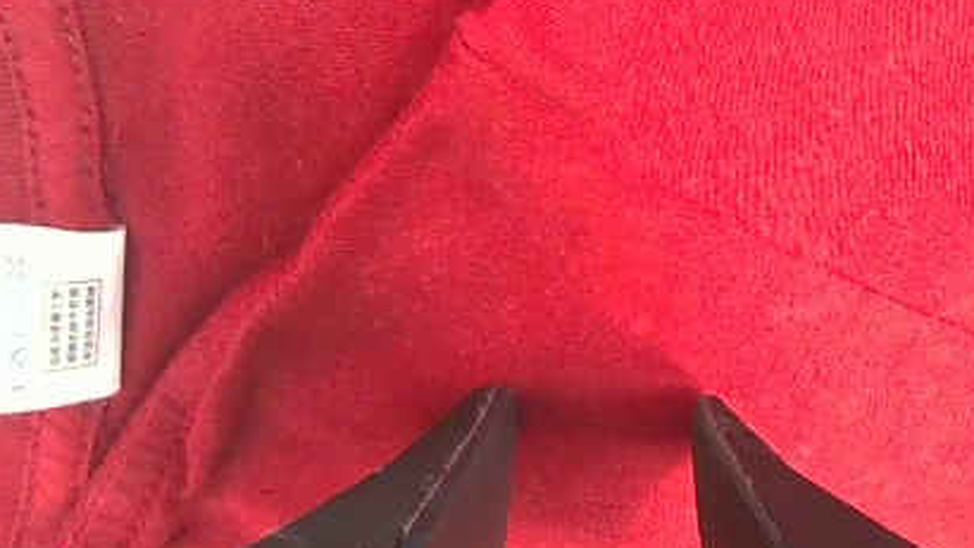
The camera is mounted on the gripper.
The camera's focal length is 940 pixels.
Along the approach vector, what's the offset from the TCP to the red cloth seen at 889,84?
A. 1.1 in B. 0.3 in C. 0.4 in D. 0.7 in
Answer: A
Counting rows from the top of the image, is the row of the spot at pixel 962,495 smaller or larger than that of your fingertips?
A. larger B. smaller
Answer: A
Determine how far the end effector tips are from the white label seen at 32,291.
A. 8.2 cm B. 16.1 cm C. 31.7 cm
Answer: A
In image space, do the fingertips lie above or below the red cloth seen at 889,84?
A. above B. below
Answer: B
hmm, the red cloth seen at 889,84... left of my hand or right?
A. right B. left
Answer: A
